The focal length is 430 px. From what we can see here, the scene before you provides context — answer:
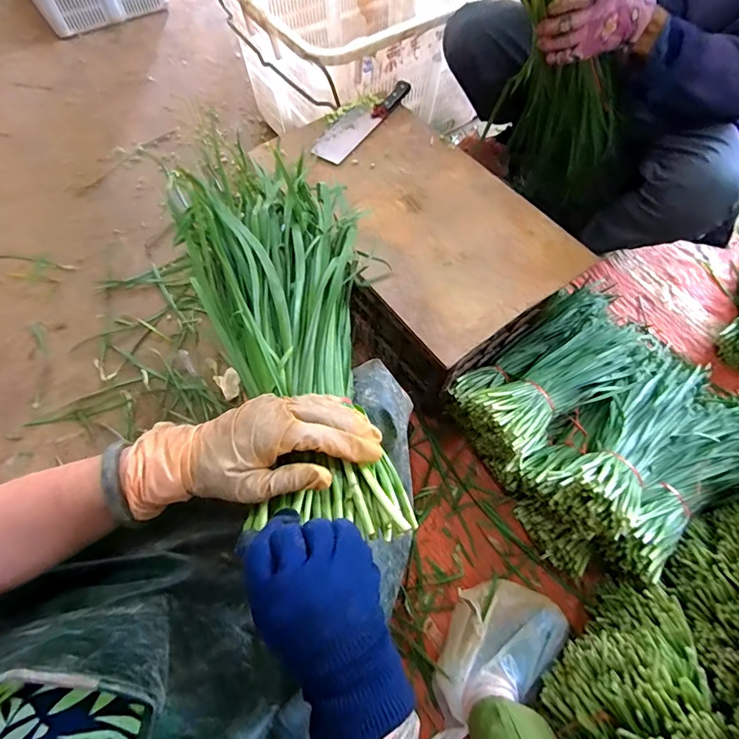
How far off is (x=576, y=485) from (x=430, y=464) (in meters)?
0.281

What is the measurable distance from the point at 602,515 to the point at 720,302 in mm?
758

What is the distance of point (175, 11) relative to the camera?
1.494 m

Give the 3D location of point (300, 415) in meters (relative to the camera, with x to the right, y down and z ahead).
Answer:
(-0.052, 0.034, 0.321)

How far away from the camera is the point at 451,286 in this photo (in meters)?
0.692

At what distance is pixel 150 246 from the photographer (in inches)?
42.25

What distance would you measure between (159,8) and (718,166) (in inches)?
69.26

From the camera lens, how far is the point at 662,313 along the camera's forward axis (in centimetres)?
102.9

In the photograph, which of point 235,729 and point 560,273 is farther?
point 560,273

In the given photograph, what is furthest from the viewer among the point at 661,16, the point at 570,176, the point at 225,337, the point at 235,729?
the point at 570,176

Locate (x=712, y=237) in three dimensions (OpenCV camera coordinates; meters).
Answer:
(0.651, -0.250, 0.818)

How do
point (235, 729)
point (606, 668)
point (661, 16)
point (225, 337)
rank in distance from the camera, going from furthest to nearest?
point (661, 16) > point (606, 668) > point (225, 337) > point (235, 729)

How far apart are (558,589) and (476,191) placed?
28.72 inches

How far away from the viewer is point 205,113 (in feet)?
4.264

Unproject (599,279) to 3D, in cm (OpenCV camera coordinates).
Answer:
(53.2, -20.8, 99.7)

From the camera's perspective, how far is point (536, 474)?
0.747 m

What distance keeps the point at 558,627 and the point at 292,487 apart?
24.24 inches

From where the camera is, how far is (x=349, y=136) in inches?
33.04

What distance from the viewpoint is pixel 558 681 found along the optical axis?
622 mm

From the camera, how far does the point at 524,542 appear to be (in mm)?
783

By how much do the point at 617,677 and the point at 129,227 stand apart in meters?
1.316

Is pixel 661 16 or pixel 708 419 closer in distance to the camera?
pixel 661 16

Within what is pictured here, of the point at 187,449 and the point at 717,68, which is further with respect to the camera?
the point at 717,68
